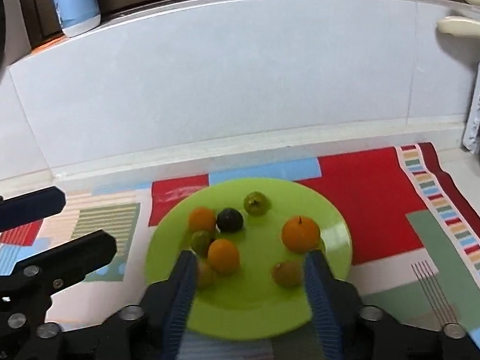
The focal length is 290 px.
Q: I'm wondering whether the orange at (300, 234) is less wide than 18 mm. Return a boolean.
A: false
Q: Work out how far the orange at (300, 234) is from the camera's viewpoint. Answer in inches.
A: 11.5 in.
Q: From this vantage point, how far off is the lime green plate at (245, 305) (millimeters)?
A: Depth: 262 mm.
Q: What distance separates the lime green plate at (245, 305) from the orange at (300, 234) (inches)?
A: About 3.5 in apart.
